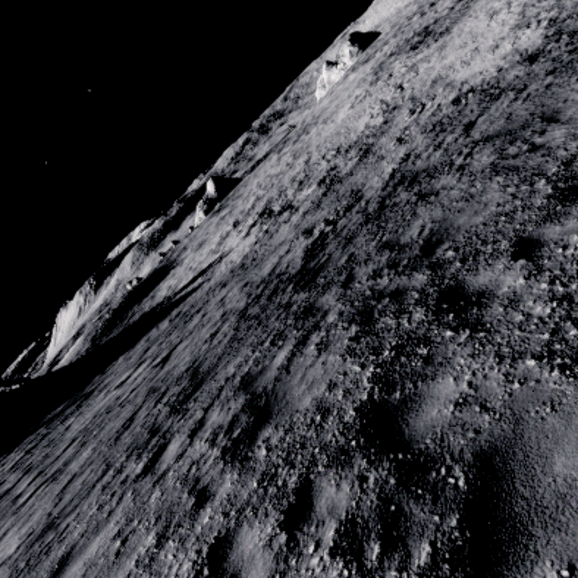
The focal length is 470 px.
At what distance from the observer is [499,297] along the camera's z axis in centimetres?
544

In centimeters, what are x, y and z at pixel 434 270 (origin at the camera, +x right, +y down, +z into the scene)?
(218, -25, 728)

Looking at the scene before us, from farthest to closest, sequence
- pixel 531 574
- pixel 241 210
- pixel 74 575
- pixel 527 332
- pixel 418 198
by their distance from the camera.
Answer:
pixel 241 210, pixel 418 198, pixel 74 575, pixel 527 332, pixel 531 574

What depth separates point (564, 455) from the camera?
3.19 metres

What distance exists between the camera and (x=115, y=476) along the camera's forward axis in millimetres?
8943

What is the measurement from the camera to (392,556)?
334 cm

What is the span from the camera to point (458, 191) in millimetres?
9959

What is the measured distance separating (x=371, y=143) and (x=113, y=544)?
23.0 metres

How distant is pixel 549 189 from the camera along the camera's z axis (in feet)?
23.1

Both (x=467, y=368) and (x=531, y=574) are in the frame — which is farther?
(x=467, y=368)

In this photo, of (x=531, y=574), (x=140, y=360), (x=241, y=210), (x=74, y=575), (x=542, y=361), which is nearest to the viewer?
(x=531, y=574)

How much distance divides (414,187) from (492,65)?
9617 millimetres

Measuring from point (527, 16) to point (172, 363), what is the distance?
2009cm

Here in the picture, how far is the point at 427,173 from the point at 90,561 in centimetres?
1164

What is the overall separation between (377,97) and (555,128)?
30142mm

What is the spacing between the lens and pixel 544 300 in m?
4.84

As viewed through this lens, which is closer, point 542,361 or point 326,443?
point 542,361

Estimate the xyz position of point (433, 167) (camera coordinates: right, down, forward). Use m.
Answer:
(3.84, -3.21, 13.10)

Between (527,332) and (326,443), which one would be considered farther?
(326,443)

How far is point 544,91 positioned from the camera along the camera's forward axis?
1176cm

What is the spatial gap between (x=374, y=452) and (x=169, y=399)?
304 inches

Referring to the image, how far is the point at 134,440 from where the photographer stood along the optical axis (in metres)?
10.1

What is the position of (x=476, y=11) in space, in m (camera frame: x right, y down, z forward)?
(11.99, -17.90, 32.31)
